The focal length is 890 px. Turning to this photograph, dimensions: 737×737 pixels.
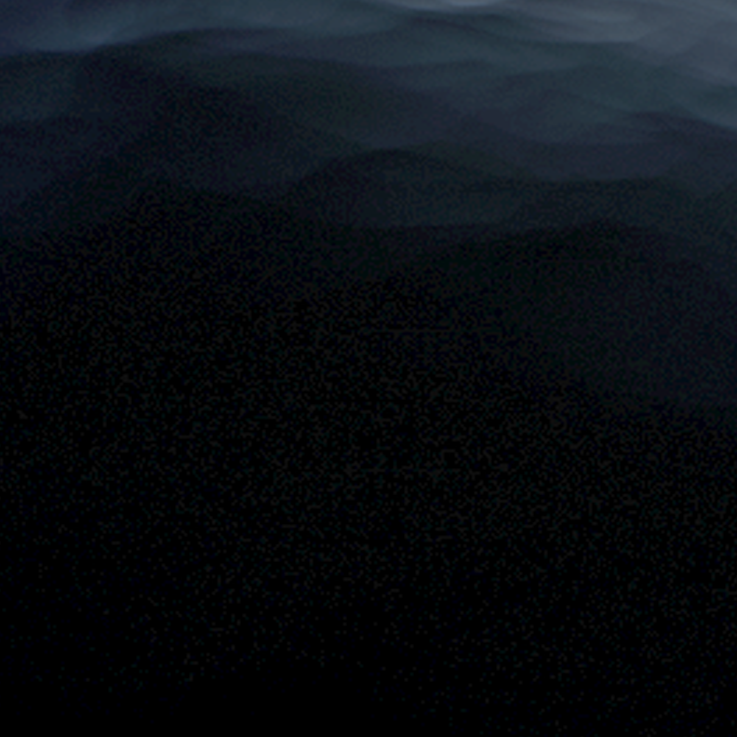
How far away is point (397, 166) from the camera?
58.4 ft

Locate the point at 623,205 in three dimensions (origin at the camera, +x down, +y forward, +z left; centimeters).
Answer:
(-326, 1743, -508)

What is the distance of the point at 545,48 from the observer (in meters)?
22.6

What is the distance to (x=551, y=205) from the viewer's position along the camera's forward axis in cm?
1718

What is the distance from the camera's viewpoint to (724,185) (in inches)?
720

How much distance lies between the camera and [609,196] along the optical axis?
57.8 feet

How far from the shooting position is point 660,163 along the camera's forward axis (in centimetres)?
1874

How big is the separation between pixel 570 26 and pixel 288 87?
8790mm

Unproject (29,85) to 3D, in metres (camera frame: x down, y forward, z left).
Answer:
(-5.96, 18.90, 7.06)

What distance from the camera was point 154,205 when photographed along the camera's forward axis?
52.9ft

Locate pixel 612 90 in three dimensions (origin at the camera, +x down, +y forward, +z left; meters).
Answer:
(-6.70, 21.11, -5.90)

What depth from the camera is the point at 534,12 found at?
956 inches

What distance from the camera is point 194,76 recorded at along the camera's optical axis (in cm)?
1972
